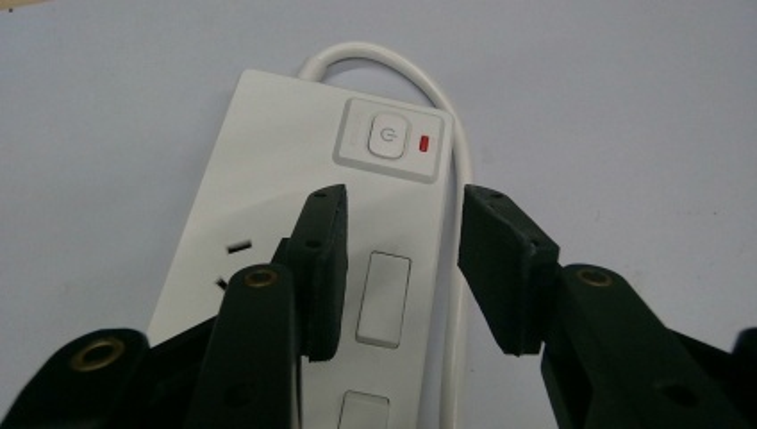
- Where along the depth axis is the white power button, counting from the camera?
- 5.6 in.
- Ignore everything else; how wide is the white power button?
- 0.5 in.
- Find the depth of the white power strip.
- 5.6 in.
